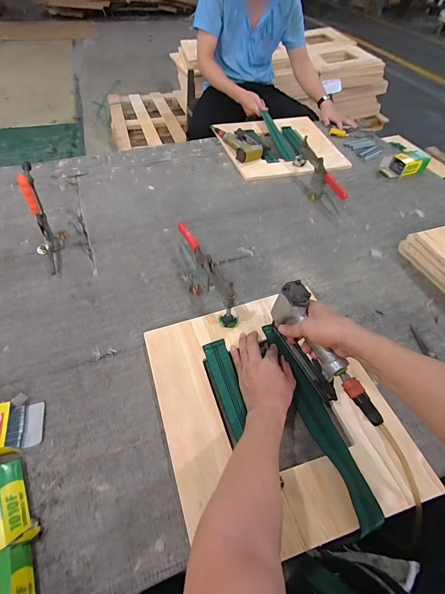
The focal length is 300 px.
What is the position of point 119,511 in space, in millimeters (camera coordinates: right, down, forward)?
(-158, 327, 459)

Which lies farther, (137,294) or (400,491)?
(137,294)

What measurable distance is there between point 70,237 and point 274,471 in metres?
0.75

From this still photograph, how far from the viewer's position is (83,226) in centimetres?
84.8

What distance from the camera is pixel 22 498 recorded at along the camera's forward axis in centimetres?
44.4

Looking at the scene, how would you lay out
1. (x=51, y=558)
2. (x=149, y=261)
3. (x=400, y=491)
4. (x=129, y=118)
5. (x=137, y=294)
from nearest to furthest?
(x=51, y=558), (x=400, y=491), (x=137, y=294), (x=149, y=261), (x=129, y=118)

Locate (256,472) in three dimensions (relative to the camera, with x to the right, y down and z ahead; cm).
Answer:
(4.3, 22.3, 38.8)

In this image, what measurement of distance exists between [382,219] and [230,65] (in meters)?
1.07

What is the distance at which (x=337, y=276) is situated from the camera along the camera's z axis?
0.78 metres

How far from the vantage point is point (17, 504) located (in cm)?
43.4

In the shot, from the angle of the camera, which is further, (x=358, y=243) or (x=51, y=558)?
(x=358, y=243)

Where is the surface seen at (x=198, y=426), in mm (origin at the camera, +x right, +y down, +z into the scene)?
(-44, 226, 527)

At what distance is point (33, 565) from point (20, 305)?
480 mm

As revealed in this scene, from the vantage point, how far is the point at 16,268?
28.93 inches

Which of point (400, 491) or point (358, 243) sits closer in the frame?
point (400, 491)

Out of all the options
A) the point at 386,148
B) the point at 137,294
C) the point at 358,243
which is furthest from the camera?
the point at 386,148

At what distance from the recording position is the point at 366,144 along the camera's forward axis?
3.924 feet

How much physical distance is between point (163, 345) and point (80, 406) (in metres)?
0.19

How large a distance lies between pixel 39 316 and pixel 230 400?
1.506 feet

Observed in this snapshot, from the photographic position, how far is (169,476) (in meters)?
0.49

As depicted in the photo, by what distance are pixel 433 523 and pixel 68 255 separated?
3.045 feet

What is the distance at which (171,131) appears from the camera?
2.15 m

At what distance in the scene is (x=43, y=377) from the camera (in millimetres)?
572
